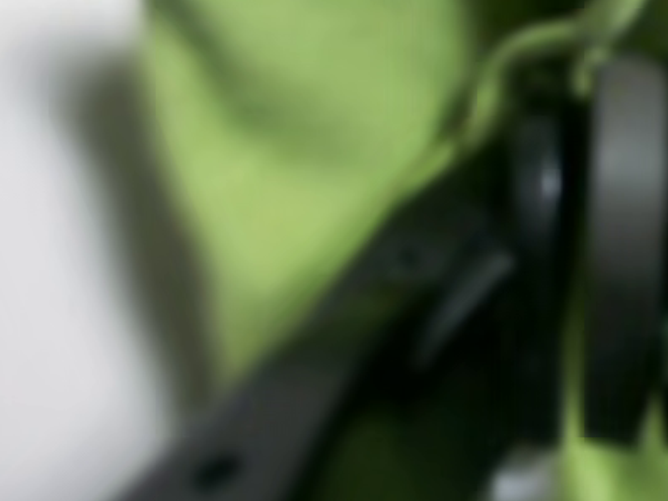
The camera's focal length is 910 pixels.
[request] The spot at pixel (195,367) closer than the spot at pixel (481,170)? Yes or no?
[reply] No.
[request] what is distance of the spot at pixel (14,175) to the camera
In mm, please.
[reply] 136
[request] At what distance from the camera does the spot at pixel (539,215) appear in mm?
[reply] 93
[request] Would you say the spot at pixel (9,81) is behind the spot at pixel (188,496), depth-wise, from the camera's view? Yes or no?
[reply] Yes.
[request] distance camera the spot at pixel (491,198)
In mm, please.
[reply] 97
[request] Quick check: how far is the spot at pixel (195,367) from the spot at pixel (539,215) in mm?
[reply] 78
